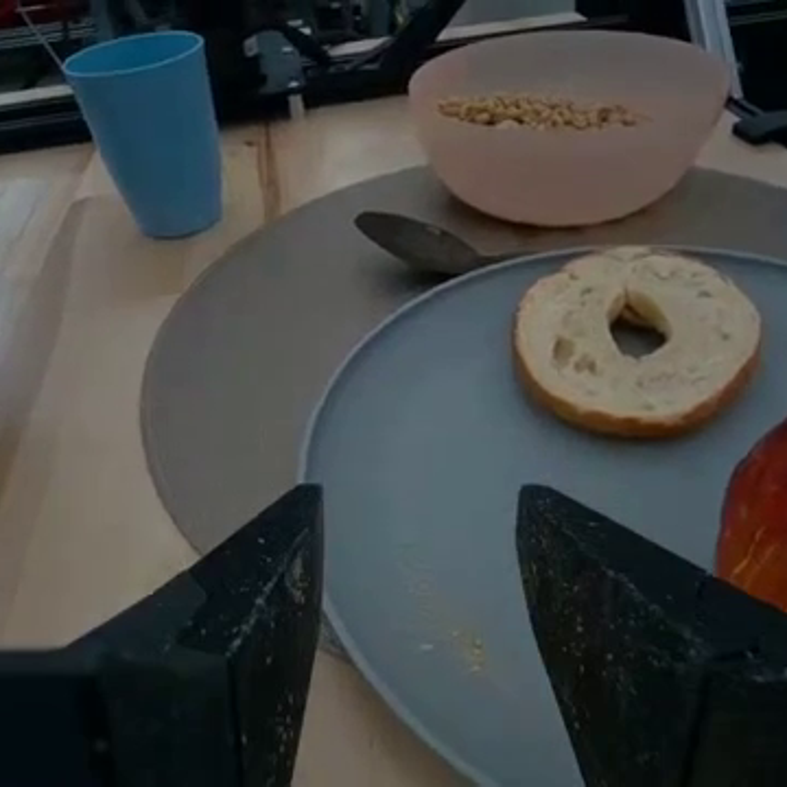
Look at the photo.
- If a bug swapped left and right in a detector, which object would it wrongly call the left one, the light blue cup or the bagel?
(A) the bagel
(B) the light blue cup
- (A) the bagel
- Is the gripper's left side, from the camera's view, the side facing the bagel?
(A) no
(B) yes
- (A) no
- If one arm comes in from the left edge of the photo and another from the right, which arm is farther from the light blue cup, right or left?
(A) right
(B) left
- (A) right
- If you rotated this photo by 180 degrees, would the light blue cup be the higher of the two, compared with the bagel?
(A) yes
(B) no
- (B) no
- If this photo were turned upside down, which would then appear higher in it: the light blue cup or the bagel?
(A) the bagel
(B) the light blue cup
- (A) the bagel
